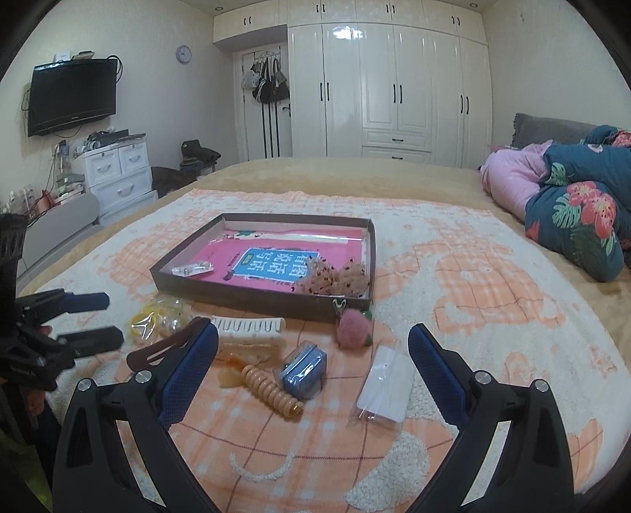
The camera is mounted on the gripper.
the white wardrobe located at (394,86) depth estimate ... 79.2 inches
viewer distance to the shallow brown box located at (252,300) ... 10.5 inches
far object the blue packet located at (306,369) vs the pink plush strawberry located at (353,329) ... the pink plush strawberry
